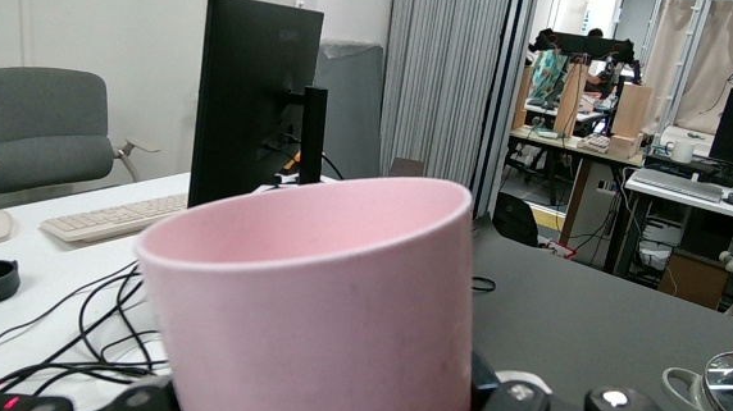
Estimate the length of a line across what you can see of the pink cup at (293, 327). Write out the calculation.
Real size ≈ 6.0 cm
Endpoints: (160, 327), (470, 327)
Size in pixels = 470 - 160 = 310 px
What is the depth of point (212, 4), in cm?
60.6
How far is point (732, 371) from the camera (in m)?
0.528
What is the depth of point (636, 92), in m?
2.349
